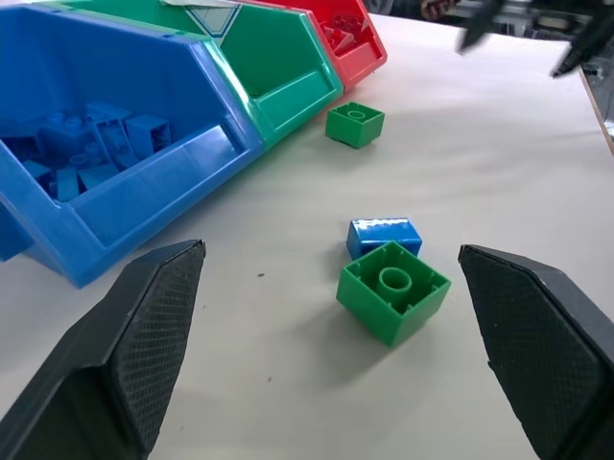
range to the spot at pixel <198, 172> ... 7 inches.
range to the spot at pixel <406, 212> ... 9 inches.
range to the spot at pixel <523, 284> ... 3 inches.
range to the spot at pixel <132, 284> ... 3 inches.
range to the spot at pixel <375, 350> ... 6 inches.
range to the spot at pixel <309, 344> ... 6 inches.
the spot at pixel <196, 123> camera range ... 9 inches.
